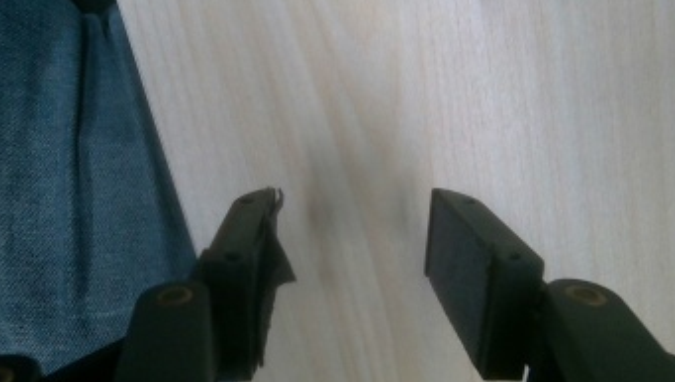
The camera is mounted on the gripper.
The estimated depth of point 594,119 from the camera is 11.9 cm.
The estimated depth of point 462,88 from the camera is 11.7 cm.
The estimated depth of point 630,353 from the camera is 5.6 cm.
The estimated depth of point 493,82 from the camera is 11.7 cm.
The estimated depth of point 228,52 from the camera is 11.5 cm.
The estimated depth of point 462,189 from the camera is 12.4 cm.
